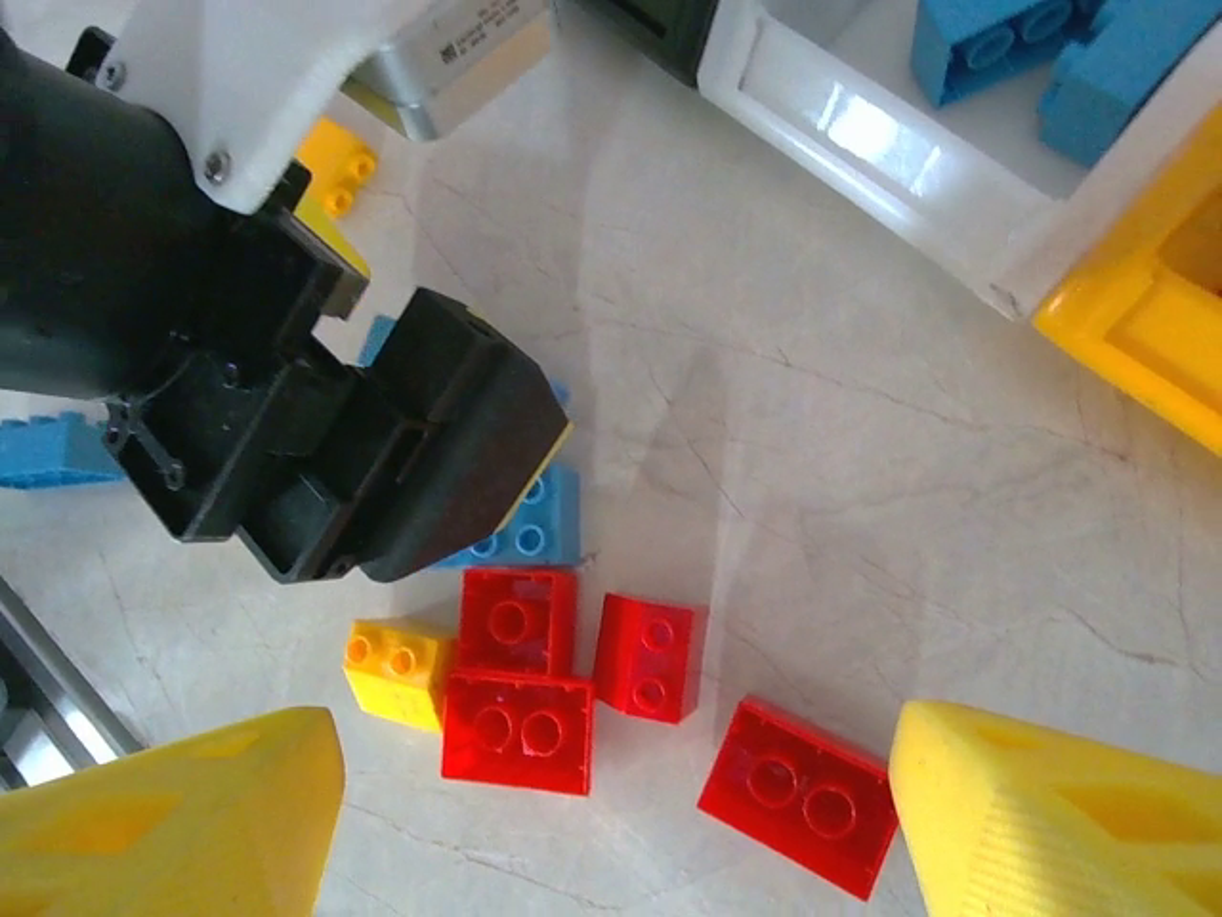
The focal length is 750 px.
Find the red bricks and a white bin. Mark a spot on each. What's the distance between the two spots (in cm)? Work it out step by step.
Red bricks: at (514, 667), depth ≈ 23.0 cm
White bin: at (860, 125), depth ≈ 20.3 cm
Gap in the image plane ≈ 18.3 cm
Depth gap = 23.0 - 20.3 = 2.7 cm
Total distance = √(gap in the image plane² + depth gap²) = √(18.3² + 2.7²) = 18.5 cm
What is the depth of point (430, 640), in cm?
22.9
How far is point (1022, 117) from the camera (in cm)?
22.6
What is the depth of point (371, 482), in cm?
14.7
